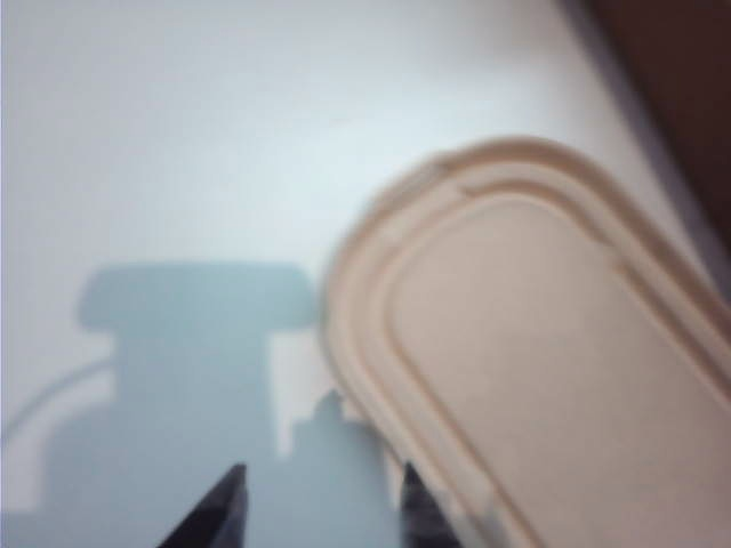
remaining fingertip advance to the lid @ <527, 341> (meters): 0.09
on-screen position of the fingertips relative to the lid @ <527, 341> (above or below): below
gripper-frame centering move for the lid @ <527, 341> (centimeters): right 6 and down 4
